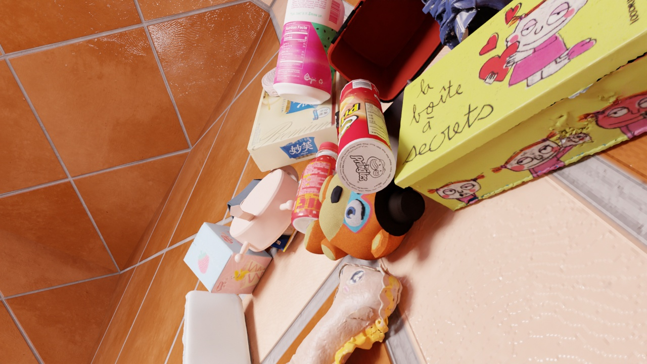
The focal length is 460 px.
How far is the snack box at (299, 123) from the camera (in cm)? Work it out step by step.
Edges: (337, 72), (261, 171)
Actual size parallel to the image plane ≈ 21.2 cm
Size in the image = √((337 - 261)² + (171 - 72)²) = 125 px
Depth = focal length · actual size / size in the image = 460 · 21.2 / 125 = 78.0 cm
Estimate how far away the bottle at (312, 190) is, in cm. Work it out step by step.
Edges: (330, 142), (297, 231)
Actual size parallel to the image plane ≈ 13.5 cm
Size in the image = √((330 - 297)² + (231 - 142)²) = 95 px
Depth = focal length · actual size / size in the image = 460 · 13.5 / 95 = 65.4 cm
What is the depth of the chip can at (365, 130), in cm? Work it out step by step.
Edges: (365, 80), (365, 194)
Actual size parallel to the image plane ≈ 12.2 cm
Size in the image = 194 - 80 = 114 px
Depth = focal length · actual size / size in the image = 460 · 12.2 / 114 = 49.2 cm
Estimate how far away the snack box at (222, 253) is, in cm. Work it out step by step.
Edges: (191, 242), (257, 282)
Actual size parallel to the image plane ≈ 12.9 cm
Size in the image = √((257 - 191)² + (282 - 242)²) = 77 px
Depth = focal length · actual size / size in the image = 460 · 12.9 / 77 = 77.1 cm
